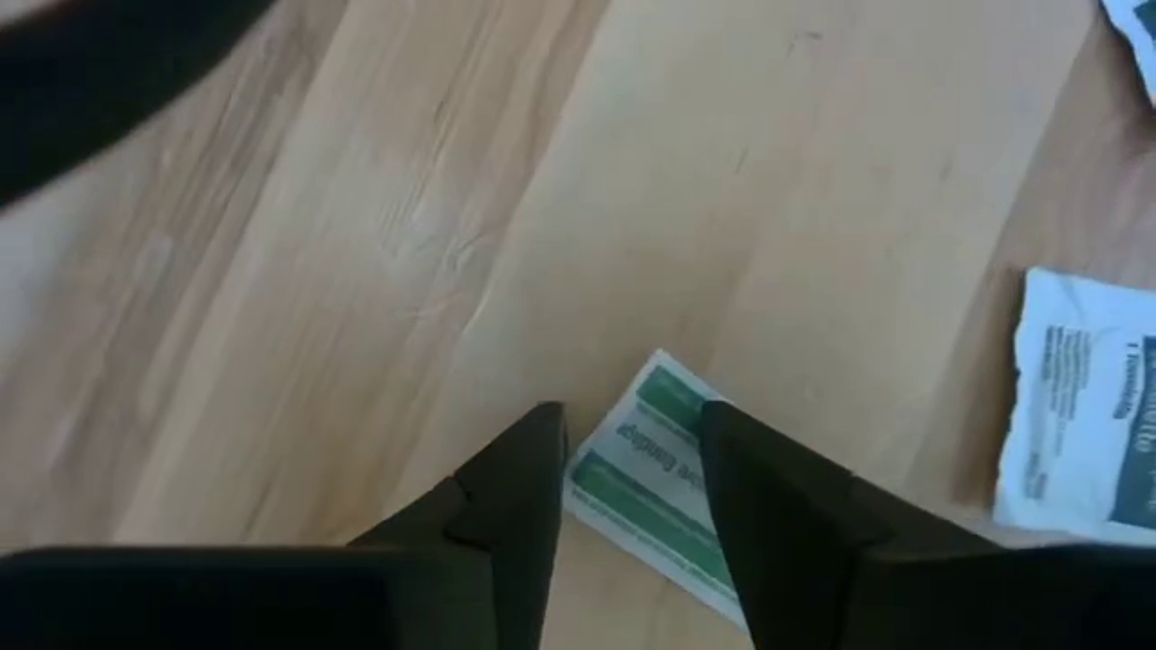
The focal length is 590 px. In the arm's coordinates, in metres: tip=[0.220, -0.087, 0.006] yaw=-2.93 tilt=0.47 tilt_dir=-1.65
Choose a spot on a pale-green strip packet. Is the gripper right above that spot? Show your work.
Pale-green strip packet: at (654, 488)
Spot straight below the gripper: (635, 432)
Offset right in the picture ≈ 0.001 m
Offset up in the picture ≈ -0.008 m
Picture right, in the arm's axes = (cos(yaw), sin(yaw)) = (cos(-2.93), sin(-2.93)) = (-0.978, -0.210)
Picture up, in the arm's axes = (-sin(yaw), cos(yaw)) = (0.210, -0.978)
Move = offset right × picture right + offset up × picture up = 0.001 × (-0.978, -0.210) + (-0.008) × (0.210, -0.978) = (-0.003, 0.008) m
Target = tip + move = (0.220, -0.087) + (-0.003, 0.008) = (0.217, -0.079) m
Length of the move = √((-0.003)² + 0.008²) = 0.009 m
Lined up (within 0.02 m)? 0.009 < 0.02, so yes
